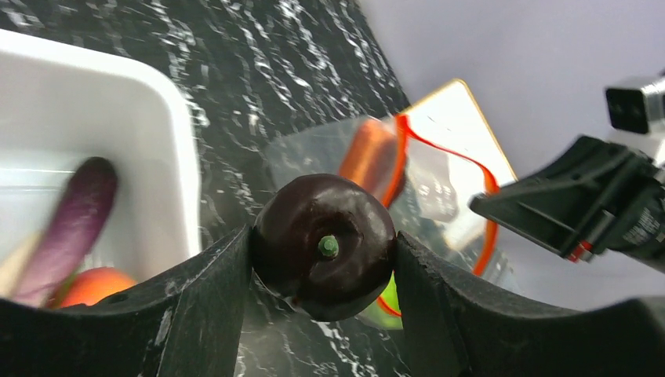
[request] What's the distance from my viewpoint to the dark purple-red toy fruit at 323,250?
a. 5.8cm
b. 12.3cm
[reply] b.
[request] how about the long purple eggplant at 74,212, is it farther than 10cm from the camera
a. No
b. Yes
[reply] b.
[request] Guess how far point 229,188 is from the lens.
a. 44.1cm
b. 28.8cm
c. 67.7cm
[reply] a.
